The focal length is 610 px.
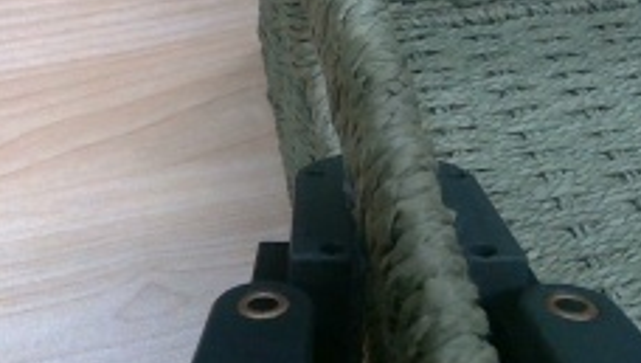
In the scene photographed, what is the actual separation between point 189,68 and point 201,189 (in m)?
0.056

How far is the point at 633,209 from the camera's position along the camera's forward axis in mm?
195

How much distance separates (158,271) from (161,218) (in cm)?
1.9

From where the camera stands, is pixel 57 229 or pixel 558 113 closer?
pixel 57 229

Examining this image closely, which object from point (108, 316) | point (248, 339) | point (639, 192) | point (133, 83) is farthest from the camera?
point (133, 83)

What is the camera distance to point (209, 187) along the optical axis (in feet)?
0.653

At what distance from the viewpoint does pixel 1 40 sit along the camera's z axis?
237 mm

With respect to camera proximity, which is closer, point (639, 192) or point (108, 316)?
point (108, 316)

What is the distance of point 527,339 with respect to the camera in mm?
69

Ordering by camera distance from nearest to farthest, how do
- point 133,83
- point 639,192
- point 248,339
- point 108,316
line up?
point 248,339, point 108,316, point 639,192, point 133,83

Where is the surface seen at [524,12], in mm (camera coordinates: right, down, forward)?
(81, -67, 243)

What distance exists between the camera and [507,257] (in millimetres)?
81

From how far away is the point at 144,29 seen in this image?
0.242m

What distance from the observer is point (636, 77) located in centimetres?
22.7

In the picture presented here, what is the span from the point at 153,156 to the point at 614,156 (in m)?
0.156

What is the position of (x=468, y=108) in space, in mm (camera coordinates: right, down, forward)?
(53, -26, 218)

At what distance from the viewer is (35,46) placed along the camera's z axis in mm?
235

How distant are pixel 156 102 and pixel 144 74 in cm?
1.5

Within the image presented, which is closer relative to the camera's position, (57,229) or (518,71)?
(57,229)

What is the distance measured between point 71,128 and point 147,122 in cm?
2.6

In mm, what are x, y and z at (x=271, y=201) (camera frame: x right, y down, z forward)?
(-16, 6, 197)

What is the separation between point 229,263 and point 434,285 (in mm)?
122

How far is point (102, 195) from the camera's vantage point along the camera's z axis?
7.74 inches
